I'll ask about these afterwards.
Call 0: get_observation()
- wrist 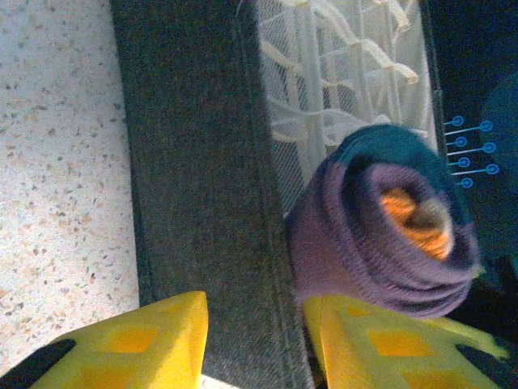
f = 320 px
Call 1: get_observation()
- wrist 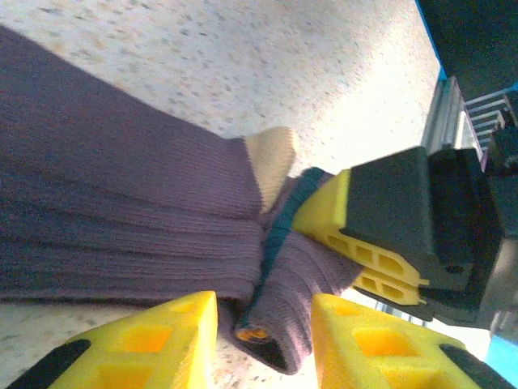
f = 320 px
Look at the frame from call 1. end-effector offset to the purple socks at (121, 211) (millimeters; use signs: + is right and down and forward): [-54, -13, 35]
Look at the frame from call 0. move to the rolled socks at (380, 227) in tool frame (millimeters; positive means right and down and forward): [32, -25, 6]
